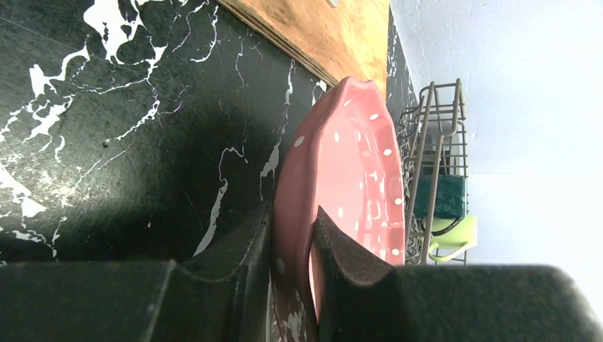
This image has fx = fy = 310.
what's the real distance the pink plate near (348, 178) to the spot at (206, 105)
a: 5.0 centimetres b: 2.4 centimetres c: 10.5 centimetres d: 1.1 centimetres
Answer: c: 10.5 centimetres
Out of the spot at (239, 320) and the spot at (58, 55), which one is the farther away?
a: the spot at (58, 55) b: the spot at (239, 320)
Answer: a: the spot at (58, 55)
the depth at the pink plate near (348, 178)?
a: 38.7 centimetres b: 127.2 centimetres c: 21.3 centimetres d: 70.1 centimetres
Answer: c: 21.3 centimetres
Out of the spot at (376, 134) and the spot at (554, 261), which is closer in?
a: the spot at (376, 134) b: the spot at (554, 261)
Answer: a: the spot at (376, 134)
